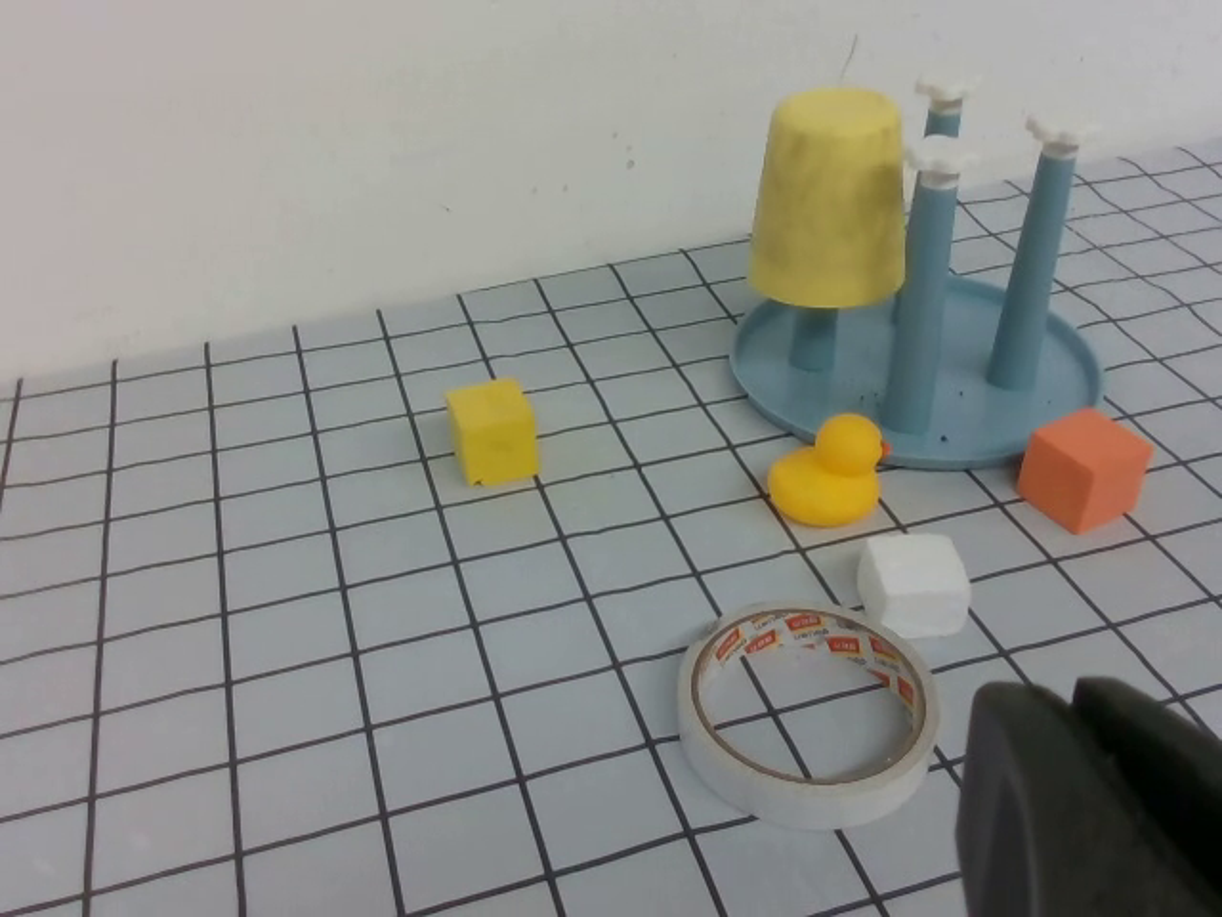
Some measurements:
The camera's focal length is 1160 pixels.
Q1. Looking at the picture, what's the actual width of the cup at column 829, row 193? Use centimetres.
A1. 7 cm

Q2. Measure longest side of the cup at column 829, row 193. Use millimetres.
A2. 103 mm

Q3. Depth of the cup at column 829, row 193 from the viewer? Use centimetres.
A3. 53 cm

